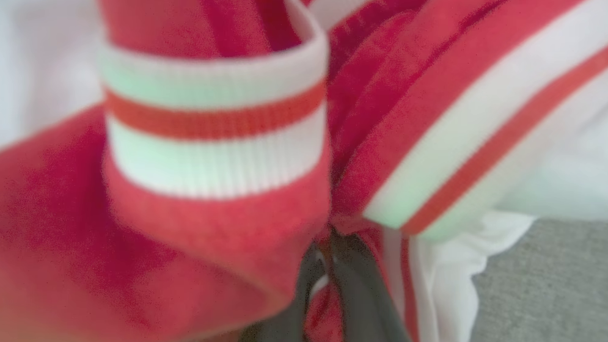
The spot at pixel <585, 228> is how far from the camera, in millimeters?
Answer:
Close to 83 millimeters.
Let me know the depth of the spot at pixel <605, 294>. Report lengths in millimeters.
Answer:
82 millimeters from the camera.
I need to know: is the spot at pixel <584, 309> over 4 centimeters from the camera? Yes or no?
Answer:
yes
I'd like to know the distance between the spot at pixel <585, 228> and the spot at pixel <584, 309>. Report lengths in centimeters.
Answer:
They're about 2.5 centimeters apart.
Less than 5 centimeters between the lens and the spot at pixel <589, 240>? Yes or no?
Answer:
no
